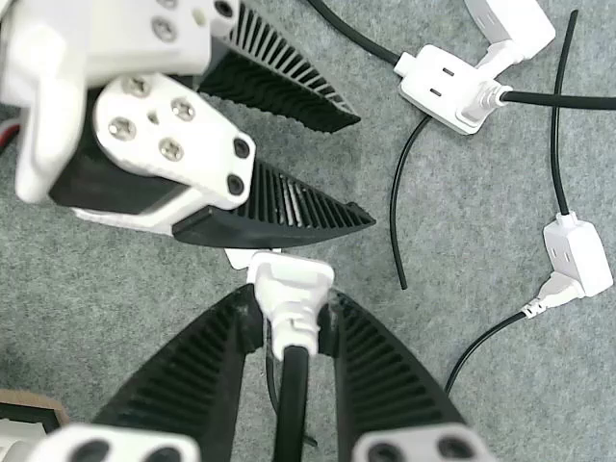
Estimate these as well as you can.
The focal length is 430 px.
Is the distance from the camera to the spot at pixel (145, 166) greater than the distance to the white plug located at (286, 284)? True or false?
false
